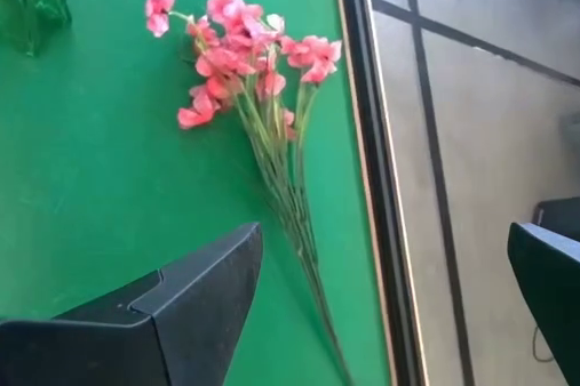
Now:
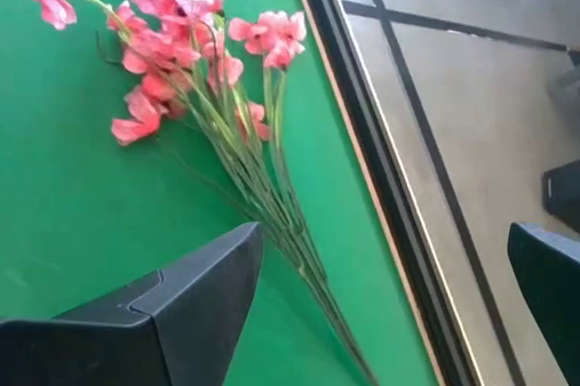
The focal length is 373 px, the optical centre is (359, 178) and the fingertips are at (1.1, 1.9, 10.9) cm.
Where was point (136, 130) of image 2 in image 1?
[195, 119]
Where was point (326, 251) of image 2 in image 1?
[320, 242]
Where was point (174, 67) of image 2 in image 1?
[232, 75]
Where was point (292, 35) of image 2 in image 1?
[328, 57]
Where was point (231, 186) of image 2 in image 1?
[259, 177]
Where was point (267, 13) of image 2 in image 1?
[311, 36]
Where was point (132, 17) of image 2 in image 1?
[206, 28]
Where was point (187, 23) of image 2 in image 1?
[250, 45]
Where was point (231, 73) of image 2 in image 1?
[275, 87]
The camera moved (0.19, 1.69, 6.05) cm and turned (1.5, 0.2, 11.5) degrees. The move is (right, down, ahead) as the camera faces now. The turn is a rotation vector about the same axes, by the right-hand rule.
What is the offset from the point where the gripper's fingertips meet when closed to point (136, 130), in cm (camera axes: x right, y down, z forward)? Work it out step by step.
Same point in image 1: (195, 119)
Lens distortion: small
Corrected for the turn = (195, 119) rotated by (-1.5, -0.2, -11.5) degrees = (186, 163)
Parallax in x = 186 − 136 = 50 px
Pixels from centre = 186 − 359 = -173 px
Depth = (focal length × move right − pixels from centre × move ahead) / parallax = (373 × 0.19 − (-173) × 6.05) / 50 = (70.87 − (-1046.65)) / 50 = 1117.52 / 50 = 22.4 cm
Right of the camera = (x − centre x) × depth / focal length = (136 − 359) × 22.4 / 373 = -13.4 cm
Down from the camera = (y − centre y) × depth / focal length = (130 − 178) × 22.4 / 373 = -2.9 cm
Offset = (right, down, depth) − fingertips = (-13.4, -2.9, 22.4) − (1.1, 1.9, 10.9) = (-14.5, -4.8, 11.5) cm
Would closing now pinch that exact spot? no
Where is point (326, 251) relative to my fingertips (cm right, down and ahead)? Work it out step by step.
Same point in image 1: (320, 242)
Lens distortion: small
Corrected for the turn = (320, 242) rotated by (-1.5, -0.2, -11.5) degrees = (333, 259)
Parallax in y = 259 − 251 = 8 px, too small to triangulate
Depth by eye ≈ 27.3 cm
Right of the camera = (x − centre x) × depth / focal length = (326 − 359) × 27.3 / 373 = -2.4 cm
Down from the camera = (y − centre y) × depth / focal length = (251 − 178) × 27.3 / 373 = 5.3 cm
Offset = (right, down, depth) − fingertips = (-2.4, 5.3, 27.3) − (1.1, 1.9, 10.9) = (-3.5, 3.4, 16.4) cm
Would closing now pinch that exact spot? no
